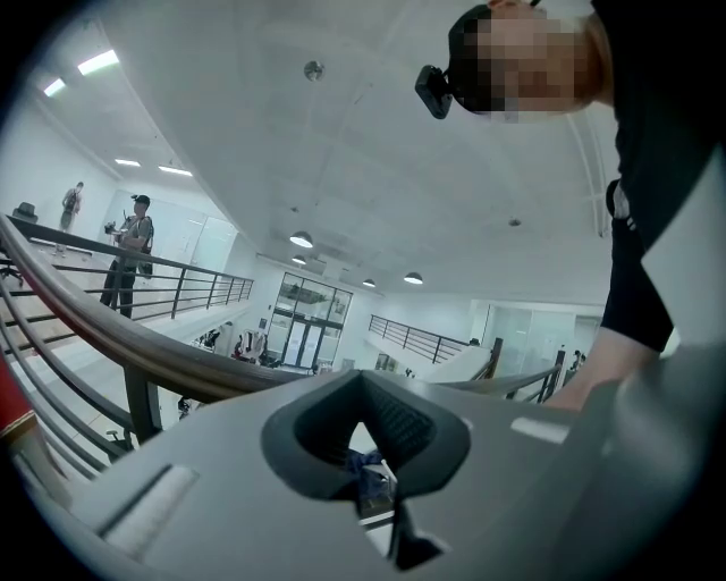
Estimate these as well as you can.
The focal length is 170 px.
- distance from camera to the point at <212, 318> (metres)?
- The point at <212, 318> sits about 2.890 metres away.
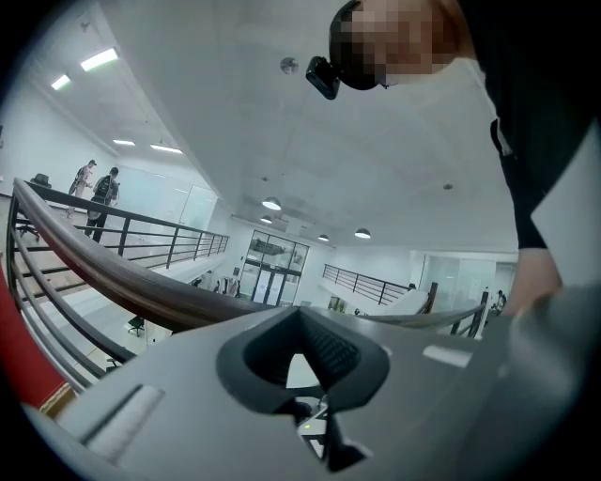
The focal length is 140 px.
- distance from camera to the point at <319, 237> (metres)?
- The point at <319, 237> sits about 6.719 metres away.
